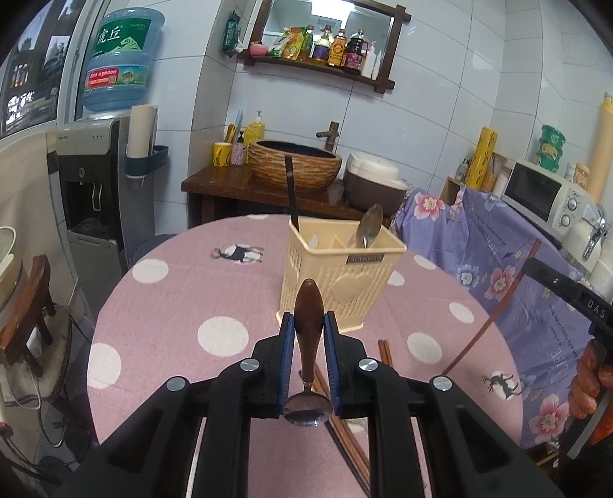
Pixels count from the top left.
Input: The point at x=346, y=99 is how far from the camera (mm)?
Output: The depth of the point at x=346, y=99 is 1041 mm.
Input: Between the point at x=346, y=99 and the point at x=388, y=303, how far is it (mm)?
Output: The point at x=388, y=303 and the point at x=346, y=99 are 1050 mm apart.
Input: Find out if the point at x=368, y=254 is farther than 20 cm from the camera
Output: yep
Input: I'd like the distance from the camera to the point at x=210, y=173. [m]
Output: The point at x=210, y=173 has a depth from the camera of 0.911 m.
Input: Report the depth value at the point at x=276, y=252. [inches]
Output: The point at x=276, y=252 is at a depth of 20.1 in.
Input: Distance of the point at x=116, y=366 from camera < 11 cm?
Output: nope
